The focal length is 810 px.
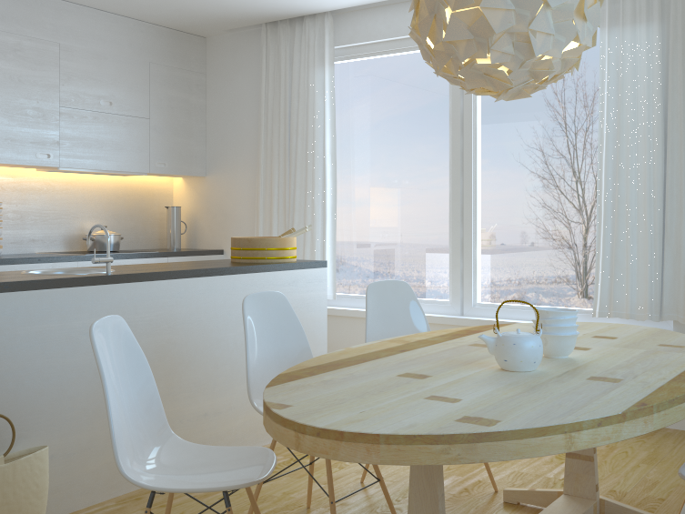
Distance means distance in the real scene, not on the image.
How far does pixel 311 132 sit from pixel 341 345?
158cm

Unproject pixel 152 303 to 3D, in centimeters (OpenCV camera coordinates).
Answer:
(-85, 21, 362)

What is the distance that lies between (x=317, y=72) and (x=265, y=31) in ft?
2.05

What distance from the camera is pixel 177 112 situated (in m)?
6.38

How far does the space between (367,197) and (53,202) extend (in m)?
2.31

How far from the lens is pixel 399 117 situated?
567 cm

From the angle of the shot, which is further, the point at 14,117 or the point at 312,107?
the point at 312,107

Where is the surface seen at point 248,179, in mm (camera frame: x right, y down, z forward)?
(-744, -616, 6388)

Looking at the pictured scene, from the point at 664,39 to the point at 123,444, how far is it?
3.75 metres

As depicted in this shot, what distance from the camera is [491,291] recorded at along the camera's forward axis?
5.32 metres

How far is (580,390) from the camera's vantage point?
2147 millimetres

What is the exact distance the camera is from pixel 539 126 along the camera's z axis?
16.7 ft

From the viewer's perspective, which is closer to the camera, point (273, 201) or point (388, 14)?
point (388, 14)

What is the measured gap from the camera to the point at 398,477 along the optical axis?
375 centimetres

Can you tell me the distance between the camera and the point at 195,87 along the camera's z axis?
653 cm

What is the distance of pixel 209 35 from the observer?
6.55 meters

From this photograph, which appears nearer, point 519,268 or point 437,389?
point 437,389

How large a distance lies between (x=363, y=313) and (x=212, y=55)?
8.32 feet

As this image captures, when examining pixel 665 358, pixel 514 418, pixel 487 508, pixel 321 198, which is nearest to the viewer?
pixel 514 418

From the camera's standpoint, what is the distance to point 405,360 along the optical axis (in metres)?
2.61

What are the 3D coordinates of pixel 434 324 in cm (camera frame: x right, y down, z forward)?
(62, 45, 547)

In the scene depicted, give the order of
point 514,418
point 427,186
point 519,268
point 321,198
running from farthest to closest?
point 321,198 → point 427,186 → point 519,268 → point 514,418

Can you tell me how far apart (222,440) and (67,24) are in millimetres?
3211
